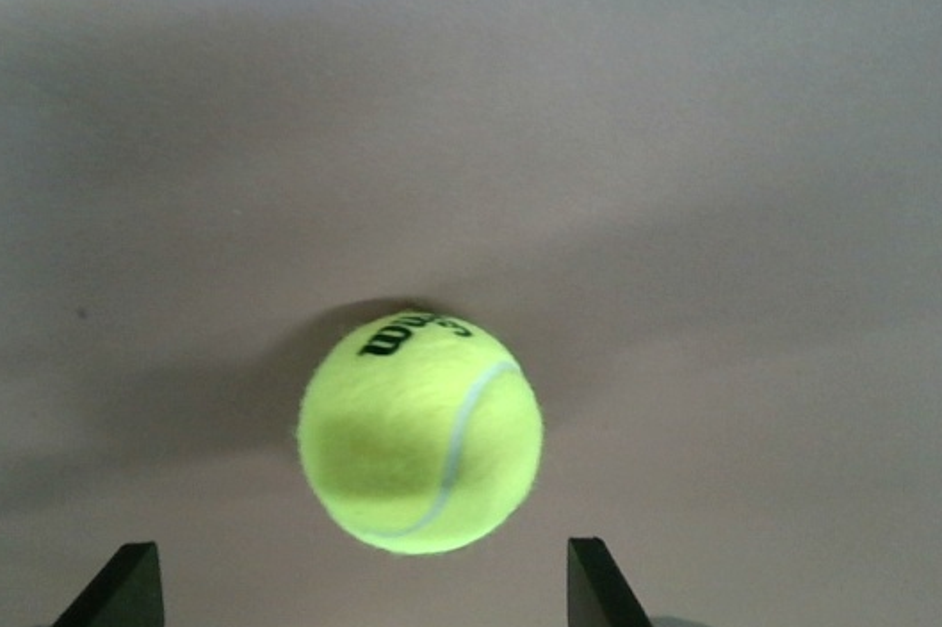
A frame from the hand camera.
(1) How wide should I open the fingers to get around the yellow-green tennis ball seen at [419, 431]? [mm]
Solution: 66
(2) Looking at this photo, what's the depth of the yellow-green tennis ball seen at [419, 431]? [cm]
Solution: 17
